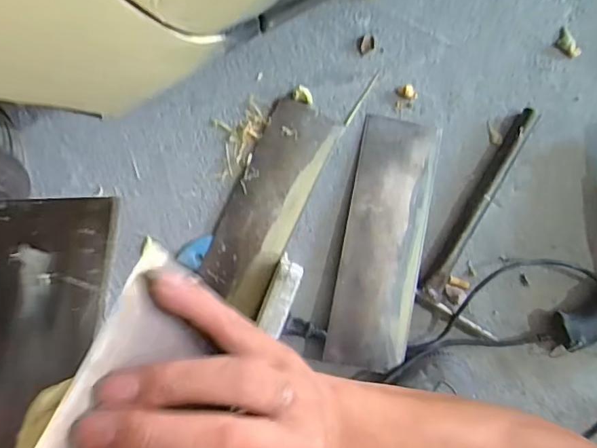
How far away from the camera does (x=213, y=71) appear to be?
64.0 cm

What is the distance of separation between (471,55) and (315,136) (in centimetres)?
22.6

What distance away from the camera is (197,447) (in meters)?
0.172

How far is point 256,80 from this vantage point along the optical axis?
642mm

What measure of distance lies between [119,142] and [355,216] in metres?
0.307

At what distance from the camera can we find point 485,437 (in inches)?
12.01

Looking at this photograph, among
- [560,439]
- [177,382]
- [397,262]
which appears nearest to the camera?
[177,382]

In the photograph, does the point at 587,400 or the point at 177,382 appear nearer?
the point at 177,382

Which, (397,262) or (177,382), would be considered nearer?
(177,382)

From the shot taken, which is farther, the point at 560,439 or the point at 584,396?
the point at 584,396

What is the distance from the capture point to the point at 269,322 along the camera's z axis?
0.577m

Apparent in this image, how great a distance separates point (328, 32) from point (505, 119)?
9.88 inches

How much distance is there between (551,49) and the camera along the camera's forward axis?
0.624 m

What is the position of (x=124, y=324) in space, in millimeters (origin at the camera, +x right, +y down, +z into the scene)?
(-68, 39, 199)

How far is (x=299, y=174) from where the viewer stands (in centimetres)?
63.1

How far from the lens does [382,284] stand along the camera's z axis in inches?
24.39

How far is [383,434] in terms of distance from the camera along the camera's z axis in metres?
0.286

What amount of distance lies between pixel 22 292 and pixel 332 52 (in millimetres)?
527

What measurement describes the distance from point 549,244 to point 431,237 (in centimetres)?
15.8

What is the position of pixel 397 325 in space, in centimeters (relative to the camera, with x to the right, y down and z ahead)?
(12.4, 12.7, 61.6)

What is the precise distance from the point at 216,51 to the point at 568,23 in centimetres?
47.9

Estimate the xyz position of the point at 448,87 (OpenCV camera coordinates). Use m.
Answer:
(0.194, -0.175, 0.639)

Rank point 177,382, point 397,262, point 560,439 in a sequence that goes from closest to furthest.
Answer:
point 177,382 → point 560,439 → point 397,262
